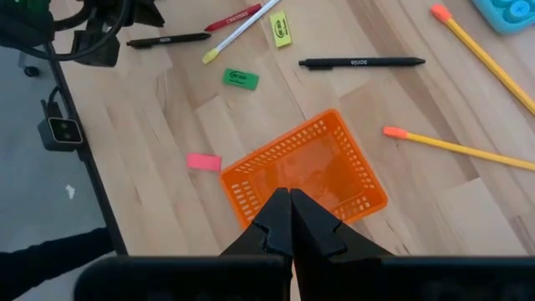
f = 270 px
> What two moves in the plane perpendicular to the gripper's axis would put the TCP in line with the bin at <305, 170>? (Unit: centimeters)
4.1 cm to the right, then 8.7 cm down
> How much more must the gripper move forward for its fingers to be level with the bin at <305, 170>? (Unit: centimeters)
21.9 cm
